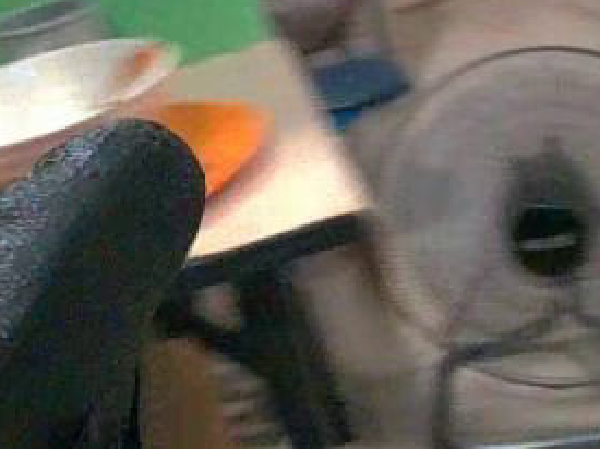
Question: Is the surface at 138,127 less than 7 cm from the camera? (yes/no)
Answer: No.

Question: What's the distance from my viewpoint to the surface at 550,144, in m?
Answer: It's roughly 1.013 m from the lens.

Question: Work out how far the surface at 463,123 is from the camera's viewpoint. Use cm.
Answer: I'd say 101.8 cm.

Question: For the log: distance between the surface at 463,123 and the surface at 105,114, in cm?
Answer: Straight line: 62.2 cm.

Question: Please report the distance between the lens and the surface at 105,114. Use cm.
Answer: Looks like 47.1 cm.

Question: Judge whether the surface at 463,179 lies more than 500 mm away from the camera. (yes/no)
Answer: Yes.

